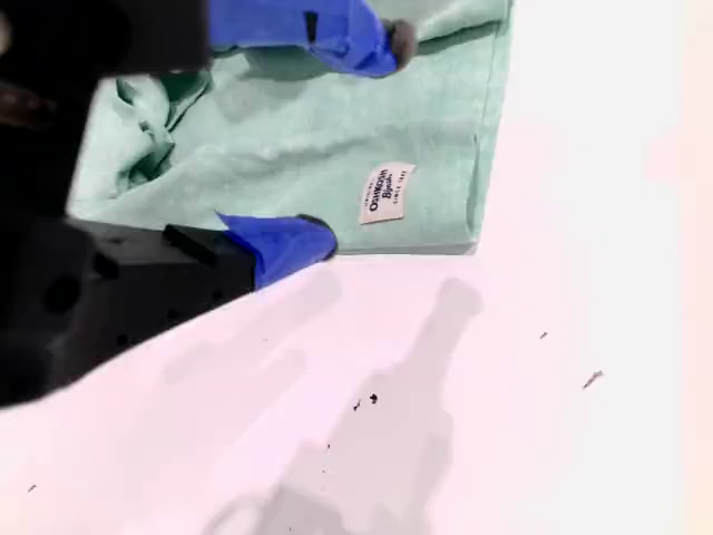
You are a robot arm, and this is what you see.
Input: Report the depth value at the spot at pixel (384, 424).
Output: About 6.5 in from the camera.
Input: What's the z-distance of the spot at pixel (693, 304) from the camera?
Output: It's roughly 5.4 in from the lens.
Input: Guess how far the spot at pixel (347, 304) is from the lens.
Output: It's roughly 7.4 in from the lens.
Input: Is the spot at pixel (394, 319) further away from the camera than the spot at pixel (562, 499)? Answer yes or no.
Output: yes
Input: Say the depth of the spot at pixel (635, 439).
Output: Somewhere near 5.2 in.
